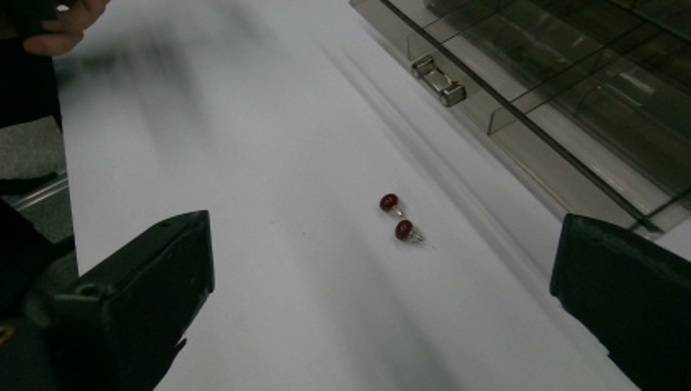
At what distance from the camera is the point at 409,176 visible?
8.40 inches

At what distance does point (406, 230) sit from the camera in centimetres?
18.9

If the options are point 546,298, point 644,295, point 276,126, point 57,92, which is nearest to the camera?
point 644,295

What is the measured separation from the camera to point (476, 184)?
0.204m

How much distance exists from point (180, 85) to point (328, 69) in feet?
0.414

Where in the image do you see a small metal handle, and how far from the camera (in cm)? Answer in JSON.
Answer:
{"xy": [440, 83], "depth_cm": 18.3}

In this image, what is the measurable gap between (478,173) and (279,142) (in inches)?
5.15

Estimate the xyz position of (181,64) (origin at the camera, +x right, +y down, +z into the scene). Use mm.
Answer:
(-143, -115, 309)

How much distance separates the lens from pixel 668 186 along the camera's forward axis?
0.183 metres

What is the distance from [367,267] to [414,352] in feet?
0.155

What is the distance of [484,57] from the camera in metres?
0.252

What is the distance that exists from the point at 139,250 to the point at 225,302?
0.142m

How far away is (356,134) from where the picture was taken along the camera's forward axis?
0.237 metres

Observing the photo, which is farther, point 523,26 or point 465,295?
point 523,26

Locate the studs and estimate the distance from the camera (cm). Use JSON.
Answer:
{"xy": [404, 230], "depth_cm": 18.9}

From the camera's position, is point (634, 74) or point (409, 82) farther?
point (409, 82)

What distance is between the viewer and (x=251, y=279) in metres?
0.197

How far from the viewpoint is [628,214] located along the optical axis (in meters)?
0.124

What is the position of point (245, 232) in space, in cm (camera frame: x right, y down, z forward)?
(-6.0, 2.2, 21.3)
